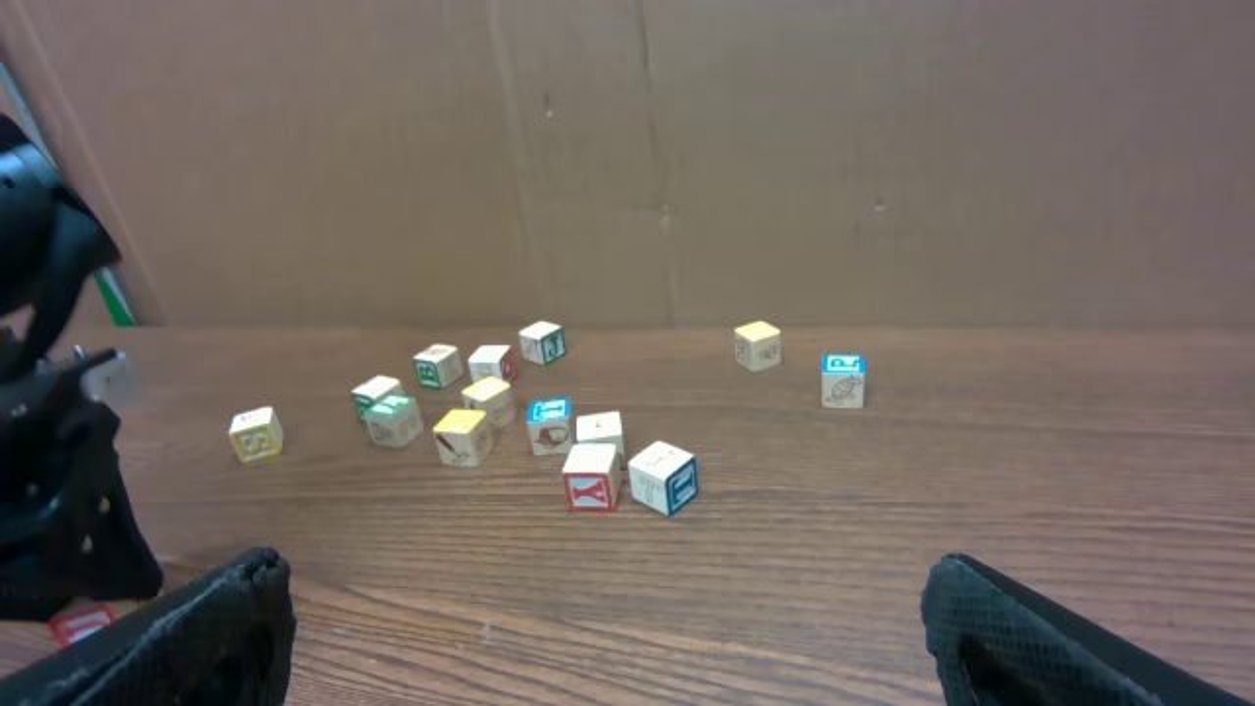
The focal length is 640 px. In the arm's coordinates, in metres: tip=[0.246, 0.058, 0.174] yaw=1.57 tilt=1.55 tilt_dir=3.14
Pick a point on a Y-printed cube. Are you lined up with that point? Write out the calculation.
Y-printed cube: at (663, 463)
Where the gripper would land if lowered straight down: below the picture
Gap right in the picture ~ 0.006 m
Gap up in the picture ~ 0.249 m
Picture right, in the arm's axes = (cos(yaw), sin(yaw)) = (cos(1.57), sin(1.57)) = (0.001, 1.000)
Picture up, in the arm's axes = (-sin(yaw), cos(yaw)) = (-1.000, 0.001)
Move = gap right * picture right + gap up * picture up = 0.006 * (0.001, 1.000) + 0.249 * (-1.000, 0.001) = (-0.249, 0.006) m
New position = tip + move = (0.246, 0.058) + (-0.249, 0.006) = (-0.003, 0.064) m
Distance to move = sqrt((-0.249)**2 + 0.006**2) = 0.249 m
Lined up (within 0.02 m)? 0.249 >= 0.02, so no
